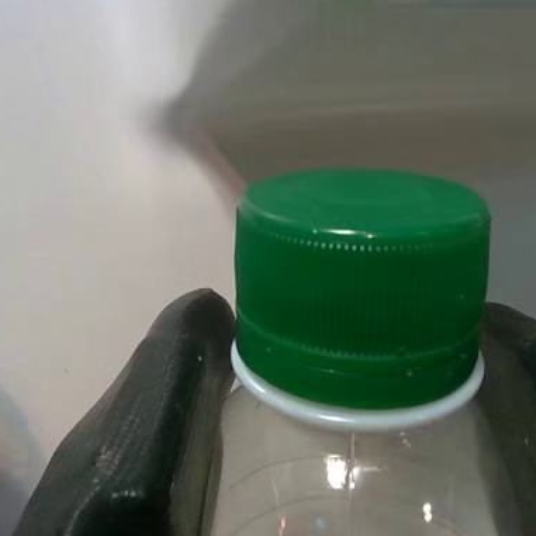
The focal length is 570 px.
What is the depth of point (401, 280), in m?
0.060
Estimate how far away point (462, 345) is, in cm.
6.8
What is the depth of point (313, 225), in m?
0.061
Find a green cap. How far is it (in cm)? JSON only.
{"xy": [362, 287], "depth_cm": 6.0}
